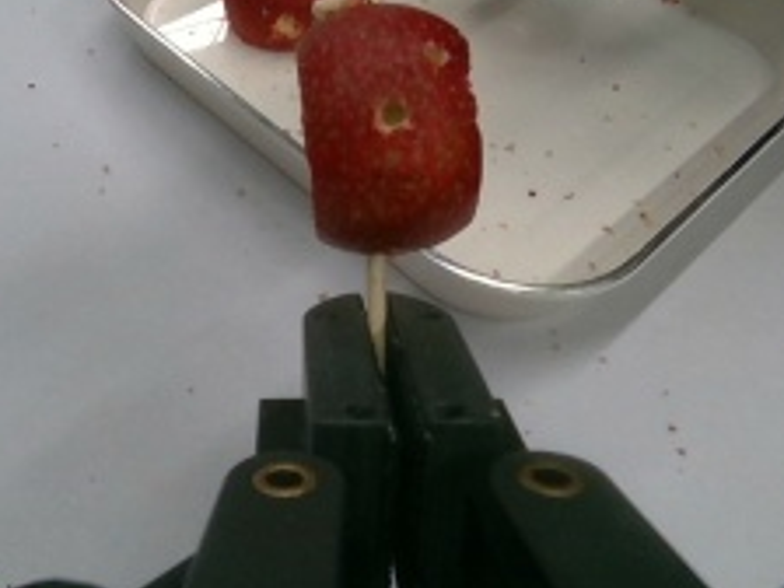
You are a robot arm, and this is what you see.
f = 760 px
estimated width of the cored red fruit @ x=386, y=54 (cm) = 1.7
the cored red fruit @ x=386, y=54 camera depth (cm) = 7.4
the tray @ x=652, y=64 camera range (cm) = 20.2
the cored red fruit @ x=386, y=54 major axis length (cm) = 2.5
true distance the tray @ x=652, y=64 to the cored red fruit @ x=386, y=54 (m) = 0.161
